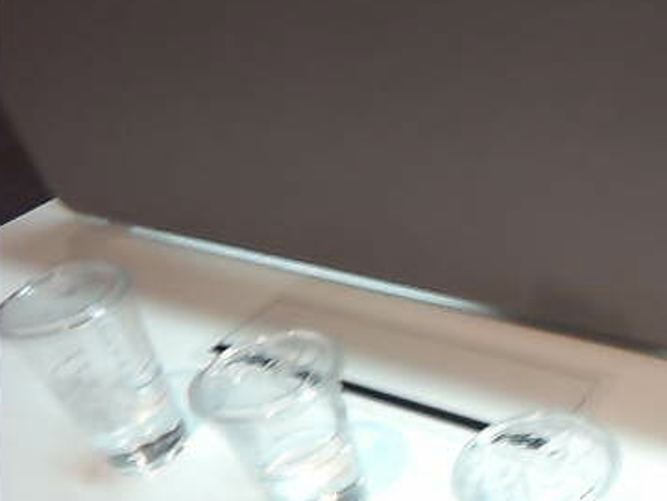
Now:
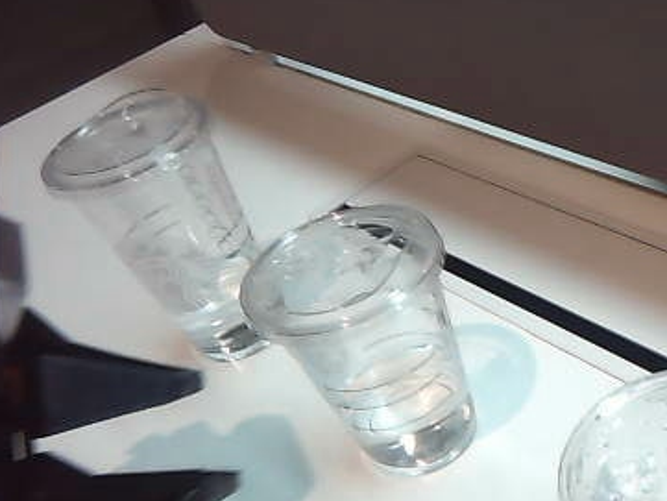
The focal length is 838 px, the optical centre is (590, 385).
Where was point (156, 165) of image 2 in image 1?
[91, 318]
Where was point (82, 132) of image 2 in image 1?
[21, 293]
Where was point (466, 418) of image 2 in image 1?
[360, 486]
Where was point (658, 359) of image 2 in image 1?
hidden
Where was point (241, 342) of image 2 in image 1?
[152, 456]
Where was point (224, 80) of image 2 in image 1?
[81, 250]
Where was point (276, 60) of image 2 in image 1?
[129, 230]
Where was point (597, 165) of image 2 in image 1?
[432, 298]
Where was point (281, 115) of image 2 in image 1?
[145, 276]
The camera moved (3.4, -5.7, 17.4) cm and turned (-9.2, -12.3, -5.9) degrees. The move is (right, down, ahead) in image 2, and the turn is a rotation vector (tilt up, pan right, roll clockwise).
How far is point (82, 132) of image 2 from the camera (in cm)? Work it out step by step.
Same point in image 1: (21, 293)
Lens distortion: small
With the camera's turn undone = (21, 293) rotated by (9.2, 12.3, 5.9) degrees = (257, 125)
Parallax in x = 257 - 82 = 175 px
Pixels from centre = 257 - 590 = -333 px
Depth = (focal length * move right - pixels from centre * move ahead) / parallax = (838 * 3.4 - (-333) * 17.4) / 175 = (2849.2 - (-5794.2)) / 175 = 8643.4 / 175 = 49.4 cm
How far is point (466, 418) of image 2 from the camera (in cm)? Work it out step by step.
Same point in image 1: (360, 486)
Lens distortion: small
With the camera's turn undone = (360, 486) rotated by (9.2, 12.3, 5.9) degrees = (544, 335)
Parallax in y = 335 - 418 = -83 px
Pixels from centre = 335 - 385 = -50 px
Depth = (focal length * move down - pixels from centre * move ahead) / parallax = (838 * (-5.7) - (-50) * 17.4) / (-83) = (-4776.6 - (-870)) / (-83) = -3906.6 / (-83) = 47.1 cm
